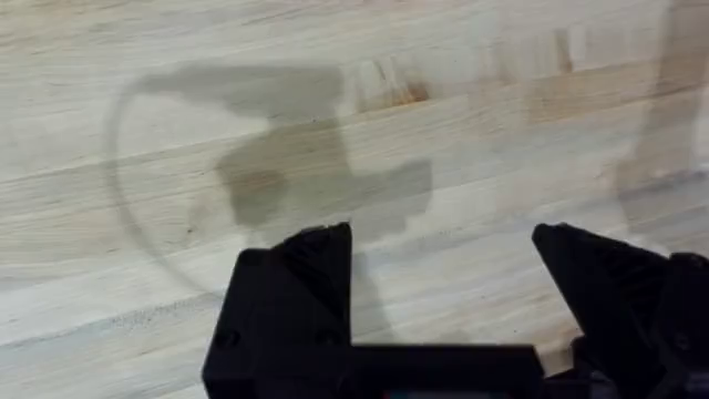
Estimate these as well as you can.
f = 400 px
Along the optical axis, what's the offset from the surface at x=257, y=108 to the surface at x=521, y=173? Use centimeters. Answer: Roughly 7.4 cm farther from the camera.
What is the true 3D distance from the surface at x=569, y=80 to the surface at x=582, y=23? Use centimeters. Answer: Around 5.7 cm.
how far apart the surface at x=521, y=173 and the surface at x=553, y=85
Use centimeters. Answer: The distance is about 9.7 cm.
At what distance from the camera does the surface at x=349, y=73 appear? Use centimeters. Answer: Maybe 37.7 cm.
